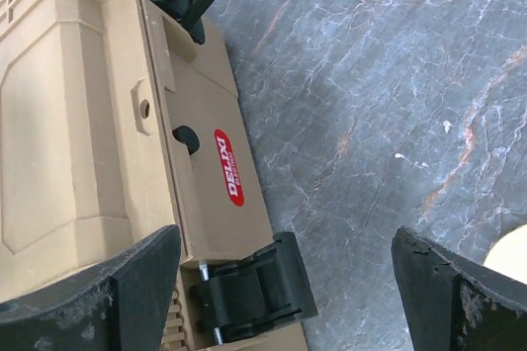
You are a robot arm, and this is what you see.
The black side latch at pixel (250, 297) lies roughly 10 cm from the fingertips.
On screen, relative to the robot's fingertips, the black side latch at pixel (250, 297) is lower.
